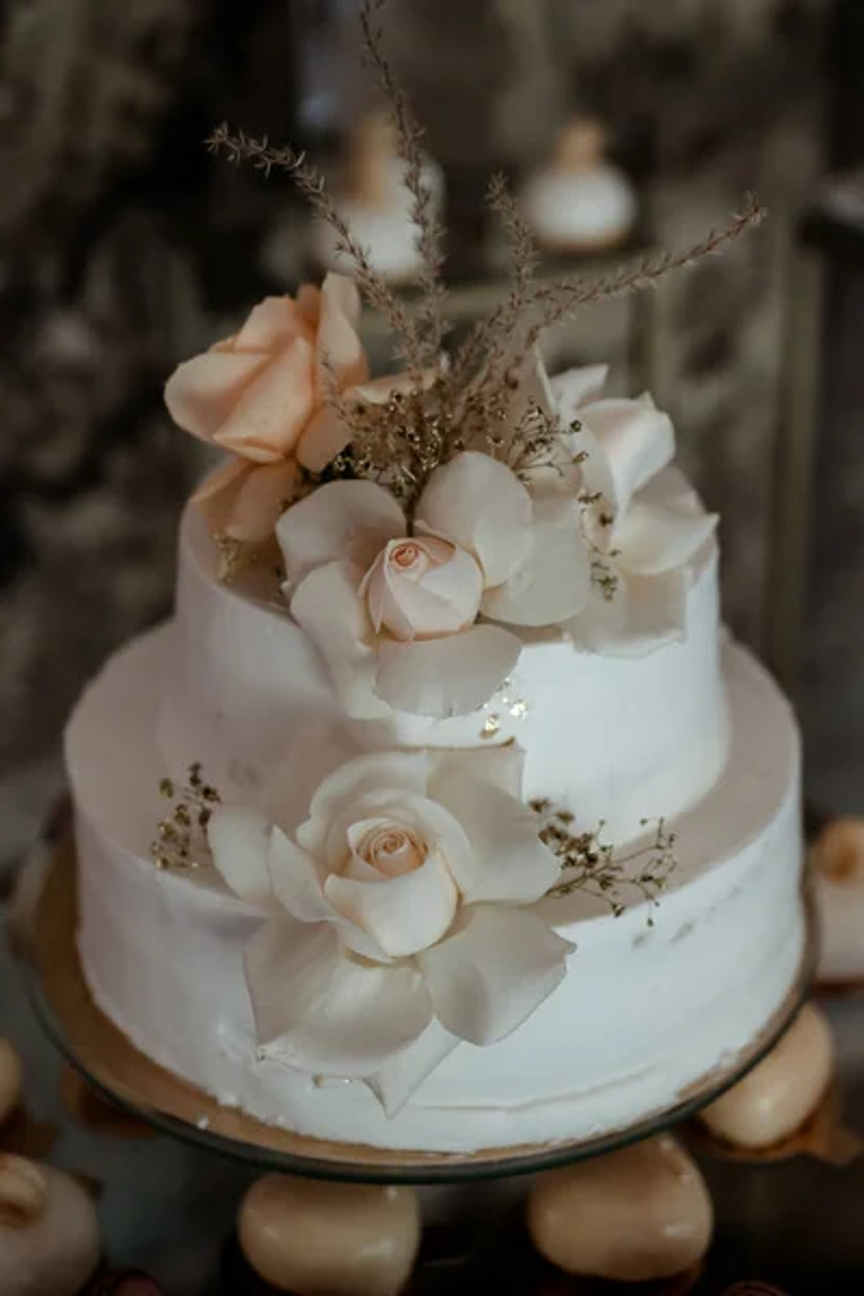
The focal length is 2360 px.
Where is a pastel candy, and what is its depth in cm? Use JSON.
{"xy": [625, 1215], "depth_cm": 80.1}
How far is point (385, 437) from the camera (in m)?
0.753
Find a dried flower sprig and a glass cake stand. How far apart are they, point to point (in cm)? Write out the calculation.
Dried flower sprig: pixel (333, 221), depth ~ 72.4 cm
Glass cake stand: pixel (264, 1139), depth ~ 78.3 cm
Offset in the image plane ~ 29.5 cm
Depth offset = 78.3 - 72.4 = 5.9 cm
Total distance = sqrt(offset in the image plane**2 + depth offset**2) = sqrt(29.5**2 + 5.9**2) = 30.1 cm
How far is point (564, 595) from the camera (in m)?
0.732
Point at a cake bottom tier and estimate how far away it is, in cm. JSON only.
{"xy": [521, 1081], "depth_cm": 77.7}
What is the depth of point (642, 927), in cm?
76.9
